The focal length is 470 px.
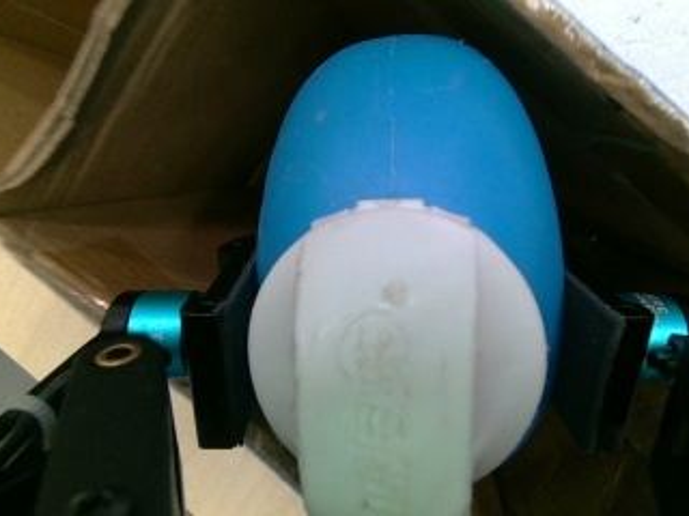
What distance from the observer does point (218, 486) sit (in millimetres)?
298

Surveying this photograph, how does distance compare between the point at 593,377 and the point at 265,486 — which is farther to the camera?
the point at 265,486

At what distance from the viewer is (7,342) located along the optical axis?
304 mm

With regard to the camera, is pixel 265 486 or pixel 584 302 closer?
pixel 584 302

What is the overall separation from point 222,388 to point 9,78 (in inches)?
5.25

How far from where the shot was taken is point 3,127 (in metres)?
0.12

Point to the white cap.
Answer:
(386, 355)

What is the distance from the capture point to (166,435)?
5.8 cm

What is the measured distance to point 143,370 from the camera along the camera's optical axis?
67 mm

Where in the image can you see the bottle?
[403,194]

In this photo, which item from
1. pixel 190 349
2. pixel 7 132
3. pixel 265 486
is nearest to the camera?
pixel 190 349

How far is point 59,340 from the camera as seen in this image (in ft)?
0.97

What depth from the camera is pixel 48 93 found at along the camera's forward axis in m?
0.16

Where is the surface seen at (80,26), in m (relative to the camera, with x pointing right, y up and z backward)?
(-0.110, 0.097, -0.195)

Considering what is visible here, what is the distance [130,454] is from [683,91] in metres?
0.26

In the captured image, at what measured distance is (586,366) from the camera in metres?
0.08

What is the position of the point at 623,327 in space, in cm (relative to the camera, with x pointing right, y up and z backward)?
(4.5, -1.1, -7.4)

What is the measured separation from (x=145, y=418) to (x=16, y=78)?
0.14m
